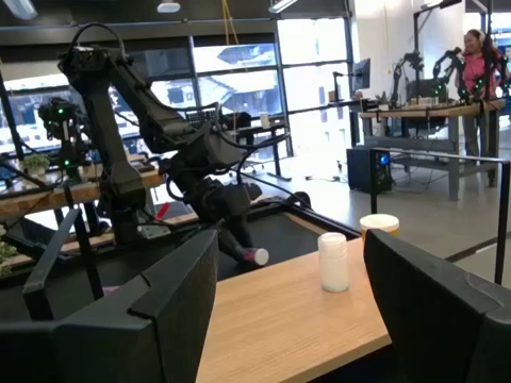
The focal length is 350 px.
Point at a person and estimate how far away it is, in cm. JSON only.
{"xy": [477, 59], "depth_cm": 271.9}
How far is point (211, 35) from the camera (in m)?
3.450
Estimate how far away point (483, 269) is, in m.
1.858
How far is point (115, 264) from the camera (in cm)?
71.0
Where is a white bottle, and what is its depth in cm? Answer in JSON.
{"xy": [332, 262], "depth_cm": 42.3}
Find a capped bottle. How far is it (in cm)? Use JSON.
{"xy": [260, 256], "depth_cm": 62.7}
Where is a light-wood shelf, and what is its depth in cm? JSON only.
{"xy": [290, 318], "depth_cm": 38.5}
